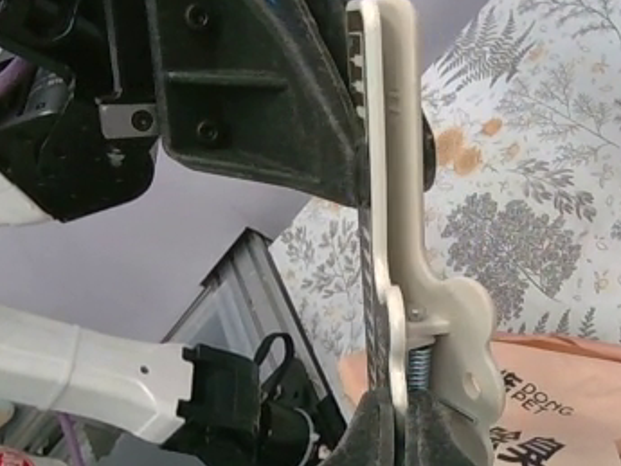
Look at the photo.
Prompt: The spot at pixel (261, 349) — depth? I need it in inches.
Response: Roughly 28.0 inches

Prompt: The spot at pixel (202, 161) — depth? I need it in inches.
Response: Roughly 7.7 inches

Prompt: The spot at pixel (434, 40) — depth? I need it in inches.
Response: Roughly 32.4 inches

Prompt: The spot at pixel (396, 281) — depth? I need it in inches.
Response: Roughly 6.0 inches

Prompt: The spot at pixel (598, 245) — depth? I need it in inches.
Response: Roughly 19.9 inches

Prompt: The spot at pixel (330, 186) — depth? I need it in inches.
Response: Roughly 6.1 inches

